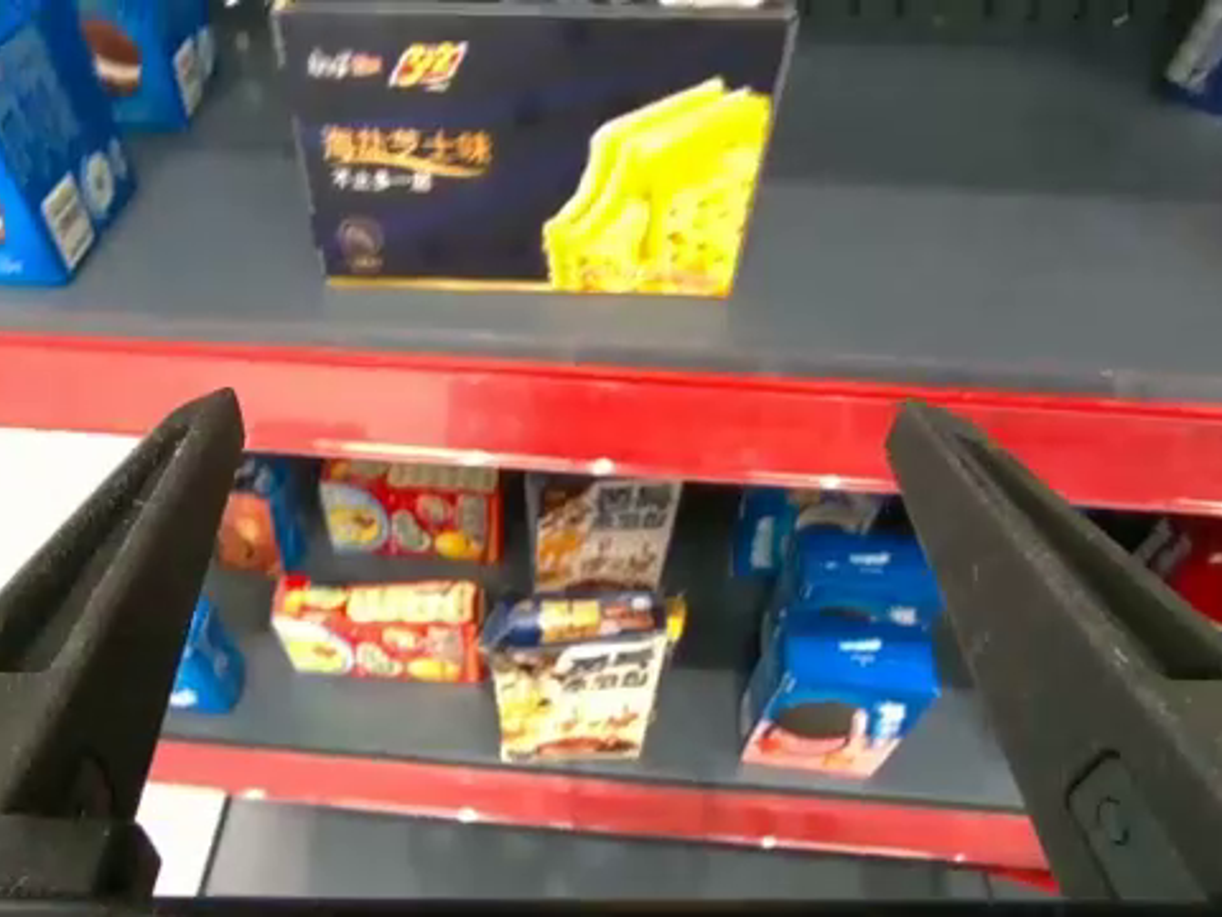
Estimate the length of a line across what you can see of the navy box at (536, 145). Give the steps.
True size ≈ 15.5 cm
Edge pixels: (299, 140), (764, 151)
Apparent size = √((764 - 299)² + (151 - 140)²) = 465 px
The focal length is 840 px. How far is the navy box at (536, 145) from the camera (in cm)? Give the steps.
Depth = focal length · true size / apparent size = 840 · 15.5 / 465 = 28.0 cm
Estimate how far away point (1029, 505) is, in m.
0.102
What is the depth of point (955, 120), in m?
0.405
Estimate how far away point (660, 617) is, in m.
0.510
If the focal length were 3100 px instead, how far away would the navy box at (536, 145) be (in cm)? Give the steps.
Depth = focal length · true size / apparent size = 3100 · 15.5 / 465 = 103.3 cm
